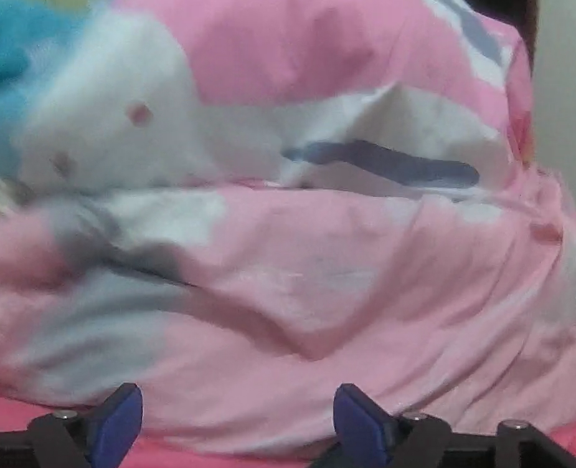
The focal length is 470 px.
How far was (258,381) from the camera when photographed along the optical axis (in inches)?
15.07

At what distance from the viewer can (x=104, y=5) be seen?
1.429 feet

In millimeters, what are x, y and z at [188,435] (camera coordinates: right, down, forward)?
(-80, 165, 355)

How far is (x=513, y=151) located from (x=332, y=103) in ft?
0.884

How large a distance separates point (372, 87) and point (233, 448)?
36.7 cm

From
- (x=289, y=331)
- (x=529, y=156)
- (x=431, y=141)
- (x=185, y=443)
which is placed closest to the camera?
(x=185, y=443)

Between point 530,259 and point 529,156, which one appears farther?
point 529,156

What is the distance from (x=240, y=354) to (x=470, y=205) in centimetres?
27.4

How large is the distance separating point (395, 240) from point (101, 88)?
313mm

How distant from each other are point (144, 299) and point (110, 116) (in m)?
0.177

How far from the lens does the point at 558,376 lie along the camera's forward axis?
419 millimetres

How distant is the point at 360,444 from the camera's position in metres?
0.111

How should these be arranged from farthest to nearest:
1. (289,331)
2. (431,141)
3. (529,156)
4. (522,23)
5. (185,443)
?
(522,23) > (529,156) > (431,141) > (289,331) > (185,443)

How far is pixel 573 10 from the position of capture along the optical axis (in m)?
1.306

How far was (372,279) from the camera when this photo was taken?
1.393ft

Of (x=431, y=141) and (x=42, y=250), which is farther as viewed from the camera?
(x=431, y=141)

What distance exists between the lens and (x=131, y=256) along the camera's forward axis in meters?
0.405

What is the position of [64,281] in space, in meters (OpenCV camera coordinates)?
(-0.211, 0.042, 0.407)

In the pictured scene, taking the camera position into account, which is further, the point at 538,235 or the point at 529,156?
the point at 529,156

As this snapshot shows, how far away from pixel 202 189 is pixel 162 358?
0.161 meters

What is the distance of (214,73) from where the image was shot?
43.7 cm

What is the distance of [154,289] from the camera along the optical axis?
40.0cm

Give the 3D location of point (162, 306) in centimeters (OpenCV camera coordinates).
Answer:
(-11.0, 6.4, 40.0)
